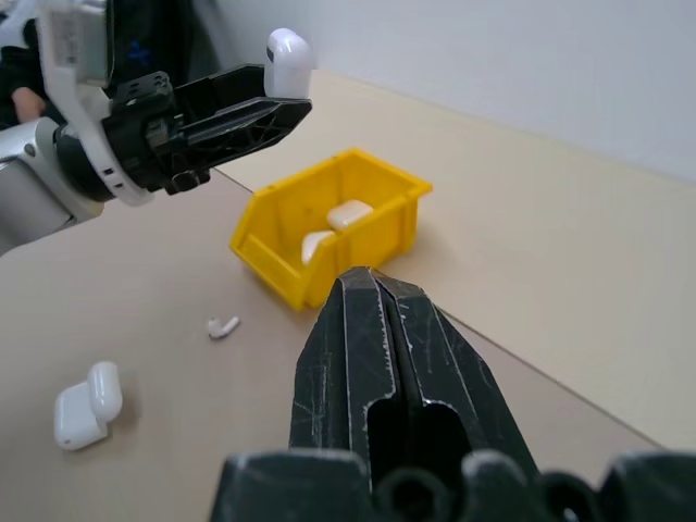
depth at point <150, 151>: 9 inches
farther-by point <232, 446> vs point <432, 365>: 10 inches
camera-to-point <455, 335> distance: 3 inches
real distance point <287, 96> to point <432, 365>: 8 inches
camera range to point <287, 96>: 9 inches
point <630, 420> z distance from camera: 12 inches
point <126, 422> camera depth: 13 inches
